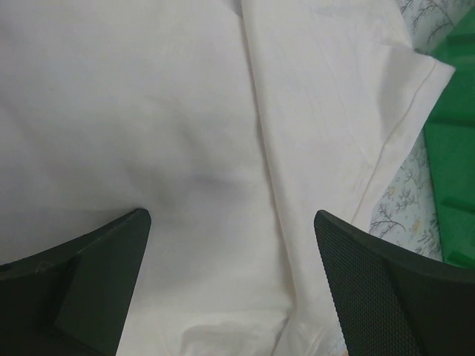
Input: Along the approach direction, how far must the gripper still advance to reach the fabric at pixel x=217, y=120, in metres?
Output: 0.049
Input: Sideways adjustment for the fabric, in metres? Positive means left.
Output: +0.007
